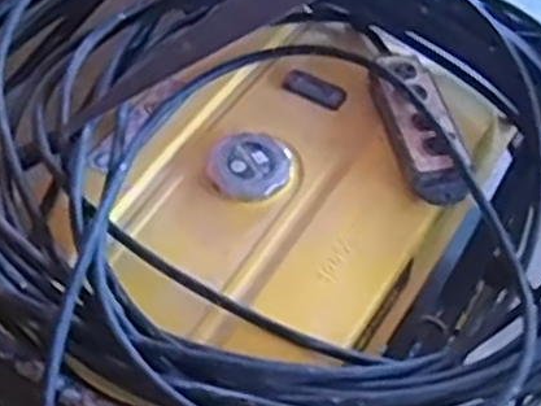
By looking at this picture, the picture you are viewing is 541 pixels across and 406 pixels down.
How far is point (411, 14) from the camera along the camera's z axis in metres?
1.04

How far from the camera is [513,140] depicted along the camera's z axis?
1067 millimetres

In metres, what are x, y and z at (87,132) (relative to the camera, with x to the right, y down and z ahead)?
(-0.198, -0.075, 0.963)

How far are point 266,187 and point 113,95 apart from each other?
0.21 meters

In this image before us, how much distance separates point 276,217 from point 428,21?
31.0 cm

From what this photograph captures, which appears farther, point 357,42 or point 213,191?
point 357,42

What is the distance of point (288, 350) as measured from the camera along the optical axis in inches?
32.88

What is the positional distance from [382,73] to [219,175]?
238mm

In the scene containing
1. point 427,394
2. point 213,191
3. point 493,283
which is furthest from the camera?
point 493,283

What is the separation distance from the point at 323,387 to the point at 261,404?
6.0cm

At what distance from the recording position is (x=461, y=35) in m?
1.00

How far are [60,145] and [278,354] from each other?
0.37 metres

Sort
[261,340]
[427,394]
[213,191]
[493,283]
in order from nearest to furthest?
1. [427,394]
2. [261,340]
3. [213,191]
4. [493,283]

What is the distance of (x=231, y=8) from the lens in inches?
44.86

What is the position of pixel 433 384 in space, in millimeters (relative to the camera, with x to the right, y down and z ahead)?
(152, 169, 760)

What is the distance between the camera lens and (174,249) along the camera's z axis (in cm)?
89.9

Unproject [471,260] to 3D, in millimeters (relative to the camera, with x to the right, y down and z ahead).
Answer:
(277, 78, 1135)

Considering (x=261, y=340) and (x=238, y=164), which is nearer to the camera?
(x=261, y=340)

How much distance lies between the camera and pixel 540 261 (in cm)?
96.9

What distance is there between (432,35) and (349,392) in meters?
0.48

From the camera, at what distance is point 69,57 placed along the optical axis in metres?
1.05

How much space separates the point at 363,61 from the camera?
3.402 feet
